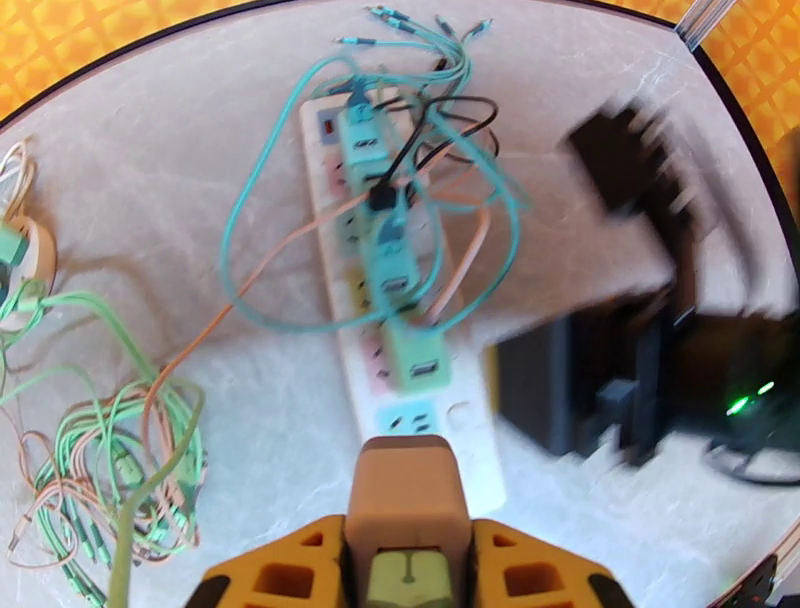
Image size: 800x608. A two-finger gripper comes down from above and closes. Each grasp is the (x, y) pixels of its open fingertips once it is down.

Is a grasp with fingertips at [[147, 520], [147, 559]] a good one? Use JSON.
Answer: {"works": true}

